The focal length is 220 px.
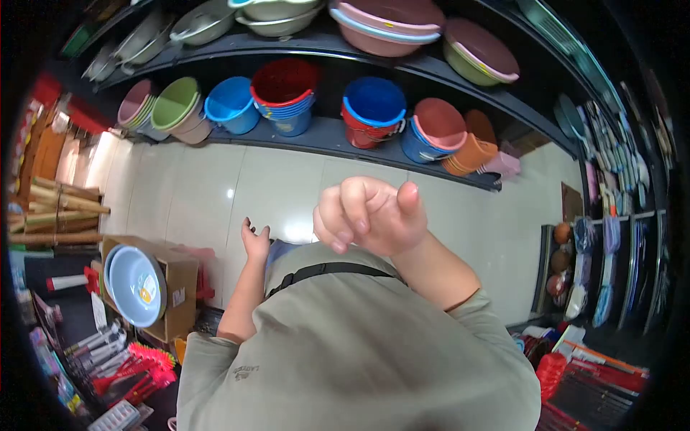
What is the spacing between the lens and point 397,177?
162.7 cm

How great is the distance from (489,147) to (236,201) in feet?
5.963

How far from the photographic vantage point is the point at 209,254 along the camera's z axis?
4.147 ft

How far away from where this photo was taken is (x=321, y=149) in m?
1.469

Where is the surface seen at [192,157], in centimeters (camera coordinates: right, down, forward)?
(-117.7, -46.7, 136.1)

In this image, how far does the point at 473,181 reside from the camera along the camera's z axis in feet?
5.394

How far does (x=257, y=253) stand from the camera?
501 millimetres

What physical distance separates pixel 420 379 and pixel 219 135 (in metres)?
1.752

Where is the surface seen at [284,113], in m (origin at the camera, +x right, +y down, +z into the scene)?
(-0.319, -0.548, 1.036)

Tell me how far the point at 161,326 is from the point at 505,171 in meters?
2.320

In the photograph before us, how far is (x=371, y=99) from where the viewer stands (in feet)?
3.992

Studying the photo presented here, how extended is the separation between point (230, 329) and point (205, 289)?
4.041 feet

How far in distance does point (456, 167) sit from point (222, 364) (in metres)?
1.658

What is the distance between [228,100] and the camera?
112.0 centimetres

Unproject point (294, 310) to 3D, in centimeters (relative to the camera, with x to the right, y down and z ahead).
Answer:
(-7.2, 13.0, 28.9)

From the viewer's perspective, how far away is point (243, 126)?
1349 millimetres

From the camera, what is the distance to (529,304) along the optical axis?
5.447 feet
